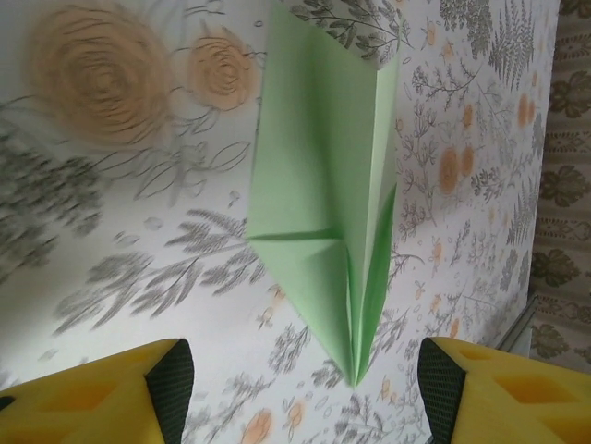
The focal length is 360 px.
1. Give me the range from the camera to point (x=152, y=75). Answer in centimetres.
11.6 cm.
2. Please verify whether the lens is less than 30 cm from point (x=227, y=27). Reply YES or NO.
YES.
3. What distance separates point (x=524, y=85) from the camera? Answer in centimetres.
42.2 cm.
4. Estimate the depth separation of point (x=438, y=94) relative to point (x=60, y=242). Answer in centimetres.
16.0 cm.
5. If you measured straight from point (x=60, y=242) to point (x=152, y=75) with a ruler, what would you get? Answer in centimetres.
5.9 cm.
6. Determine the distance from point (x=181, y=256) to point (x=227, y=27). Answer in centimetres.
8.7 cm.
